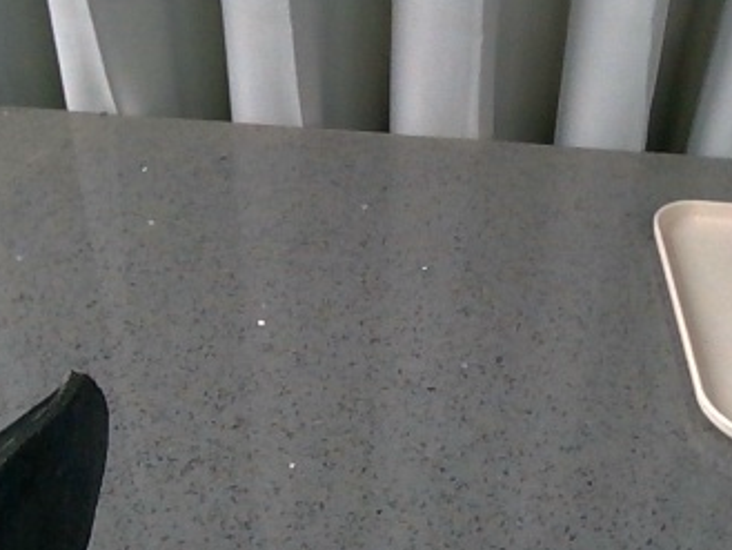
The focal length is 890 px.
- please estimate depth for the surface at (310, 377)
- 46.2 cm
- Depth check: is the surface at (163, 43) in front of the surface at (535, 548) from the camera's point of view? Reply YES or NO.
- NO
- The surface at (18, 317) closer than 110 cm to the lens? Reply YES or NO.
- YES
